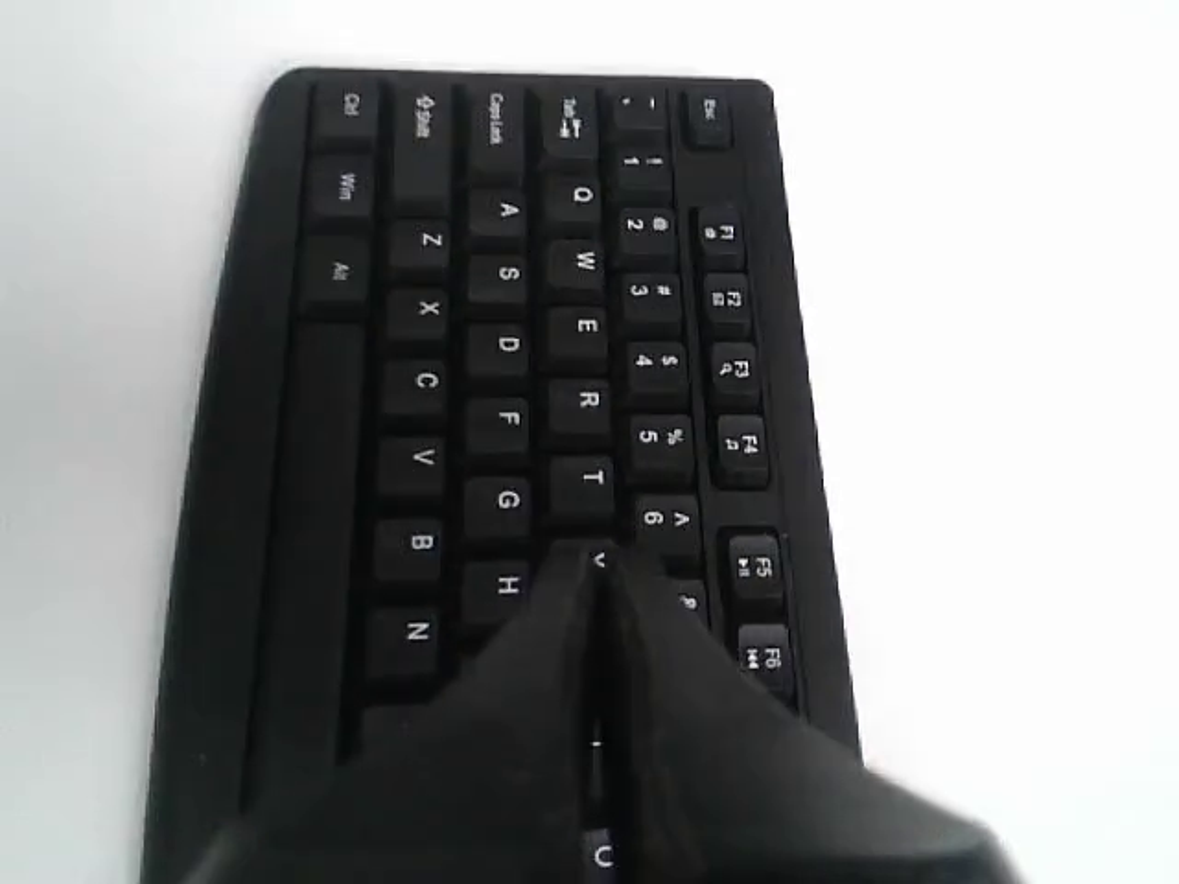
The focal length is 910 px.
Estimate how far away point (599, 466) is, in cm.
20.5
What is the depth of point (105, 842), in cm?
18.7
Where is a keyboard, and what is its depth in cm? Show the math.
Location: (509, 326)
Edge pixels: (186, 483), (809, 400)
Apparent size = sqrt((809 - 186)^2 + (483 - 400)^2) = 629 px
Actual size: about 14.5 cm
Depth = focal length * actual size / apparent size = 910 * 14.5 / 629 = 21.0 cm
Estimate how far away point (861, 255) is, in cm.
26.1
